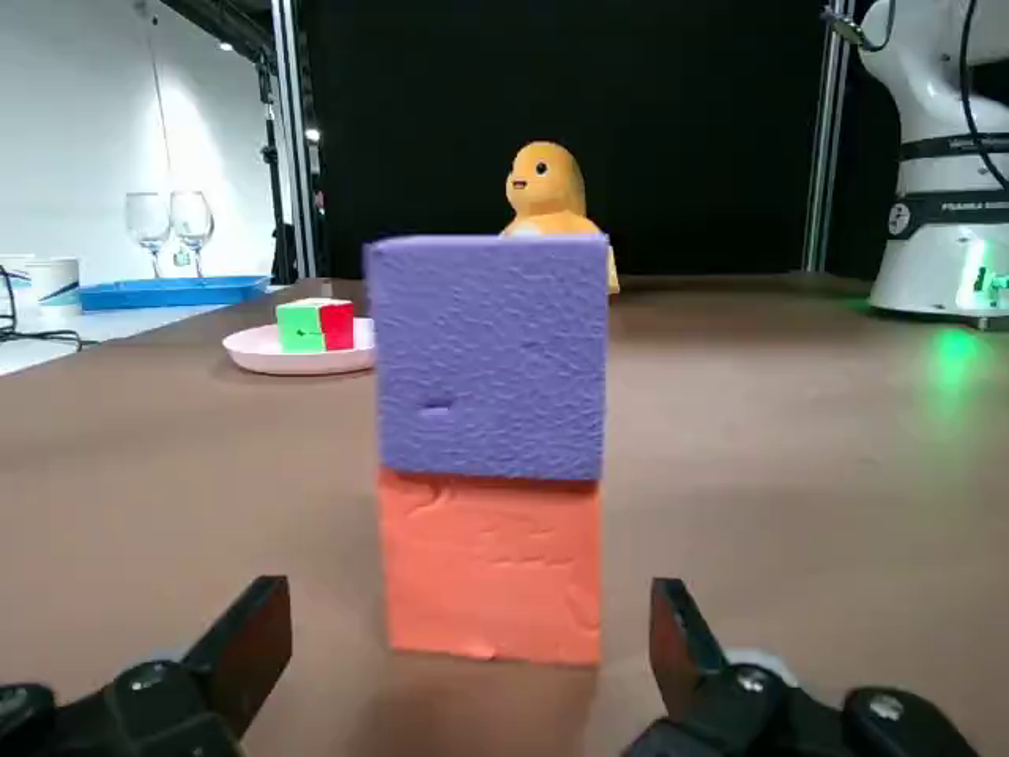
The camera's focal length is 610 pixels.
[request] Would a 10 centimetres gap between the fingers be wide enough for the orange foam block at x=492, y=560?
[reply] yes
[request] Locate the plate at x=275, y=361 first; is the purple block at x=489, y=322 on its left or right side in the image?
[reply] right
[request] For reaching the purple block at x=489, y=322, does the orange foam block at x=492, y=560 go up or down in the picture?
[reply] up
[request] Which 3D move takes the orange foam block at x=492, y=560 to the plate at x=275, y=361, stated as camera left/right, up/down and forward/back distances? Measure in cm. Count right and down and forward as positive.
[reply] (-19.3, -7.1, 34.4)
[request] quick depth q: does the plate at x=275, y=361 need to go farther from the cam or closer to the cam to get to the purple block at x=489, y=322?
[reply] closer
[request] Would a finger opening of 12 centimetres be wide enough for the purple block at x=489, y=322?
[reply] yes
